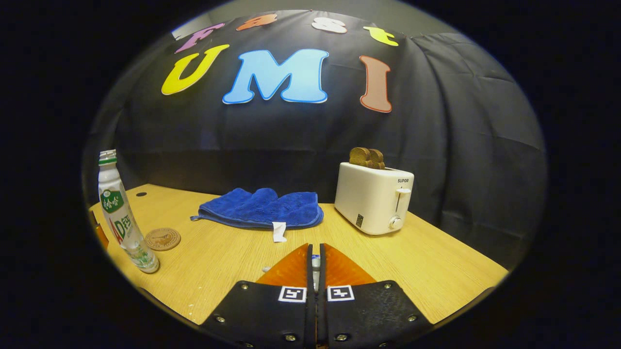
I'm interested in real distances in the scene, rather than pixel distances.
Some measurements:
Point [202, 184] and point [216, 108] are 31.5 centimeters apart.
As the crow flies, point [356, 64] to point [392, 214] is 62.2 centimeters.
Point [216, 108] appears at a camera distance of 40.9 centimeters.
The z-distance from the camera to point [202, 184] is 47.2 centimeters.
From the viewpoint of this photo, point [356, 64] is 43.4 centimeters away.
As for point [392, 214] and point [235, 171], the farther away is point [235, 171].
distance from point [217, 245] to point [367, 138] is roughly 55.6 centimeters
